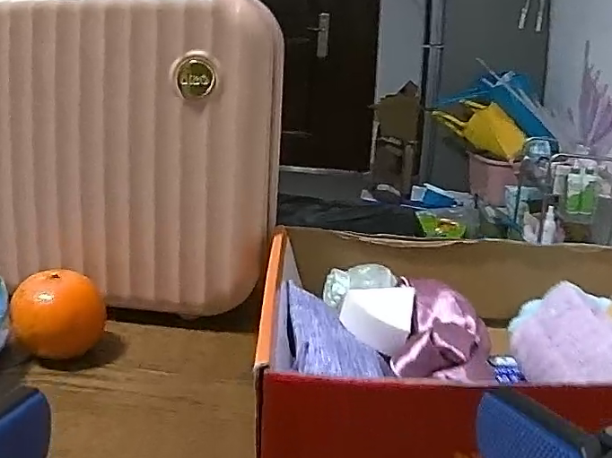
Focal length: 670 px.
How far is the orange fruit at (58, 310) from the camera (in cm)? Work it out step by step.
Actual size ≈ 5.7 cm
Edge pixels: (58, 270), (58, 360)
Apparent size = 360 − 270 = 90 px
Depth = focal length × actual size / apparent size = 670 × 5.7 / 90 = 42.4 cm
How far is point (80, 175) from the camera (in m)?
0.44
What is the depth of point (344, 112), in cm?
464.1
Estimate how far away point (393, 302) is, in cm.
35.8
